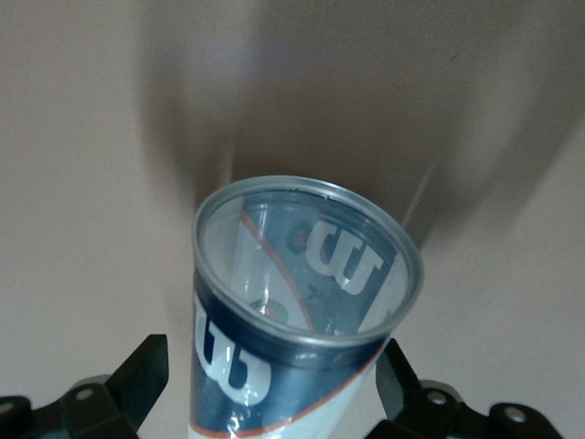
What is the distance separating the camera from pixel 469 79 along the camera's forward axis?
115mm

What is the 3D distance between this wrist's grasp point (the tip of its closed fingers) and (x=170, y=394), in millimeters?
160

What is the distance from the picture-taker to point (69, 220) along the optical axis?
0.587 feet

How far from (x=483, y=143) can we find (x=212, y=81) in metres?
0.100

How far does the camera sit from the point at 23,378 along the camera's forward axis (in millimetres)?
295

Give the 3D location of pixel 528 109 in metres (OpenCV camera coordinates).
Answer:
(0.078, -0.038, 0.118)

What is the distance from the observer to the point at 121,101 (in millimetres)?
137

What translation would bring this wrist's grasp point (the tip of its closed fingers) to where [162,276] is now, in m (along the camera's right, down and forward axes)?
(-0.063, -0.033, 0.030)

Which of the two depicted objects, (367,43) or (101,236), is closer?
(367,43)

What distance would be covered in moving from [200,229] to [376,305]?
80mm

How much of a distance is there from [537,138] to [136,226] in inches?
6.86

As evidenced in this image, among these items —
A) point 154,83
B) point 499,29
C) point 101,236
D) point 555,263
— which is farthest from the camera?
point 101,236

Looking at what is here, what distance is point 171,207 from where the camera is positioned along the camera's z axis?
0.164m

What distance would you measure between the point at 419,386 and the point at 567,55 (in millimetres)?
113

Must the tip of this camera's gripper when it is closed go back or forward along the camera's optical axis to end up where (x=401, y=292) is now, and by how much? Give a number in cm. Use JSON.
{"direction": "back", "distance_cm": 1.9}

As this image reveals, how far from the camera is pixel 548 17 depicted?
0.103 m

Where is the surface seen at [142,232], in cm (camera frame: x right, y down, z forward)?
(-7.7, 0.5, 17.7)

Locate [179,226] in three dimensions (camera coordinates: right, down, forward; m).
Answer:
(-0.056, 0.001, 0.171)

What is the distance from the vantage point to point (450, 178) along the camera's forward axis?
0.137 meters

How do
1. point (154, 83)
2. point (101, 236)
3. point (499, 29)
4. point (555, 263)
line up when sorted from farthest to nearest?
point (101, 236)
point (555, 263)
point (154, 83)
point (499, 29)

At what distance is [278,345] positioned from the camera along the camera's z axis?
0.321 ft

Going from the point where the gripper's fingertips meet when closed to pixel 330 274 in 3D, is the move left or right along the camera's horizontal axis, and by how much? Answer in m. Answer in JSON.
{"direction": "right", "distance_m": 0.026}

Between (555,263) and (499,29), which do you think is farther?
(555,263)

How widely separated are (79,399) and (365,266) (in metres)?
0.109

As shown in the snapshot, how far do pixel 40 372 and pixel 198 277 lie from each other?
0.895ft

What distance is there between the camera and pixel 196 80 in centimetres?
12.8
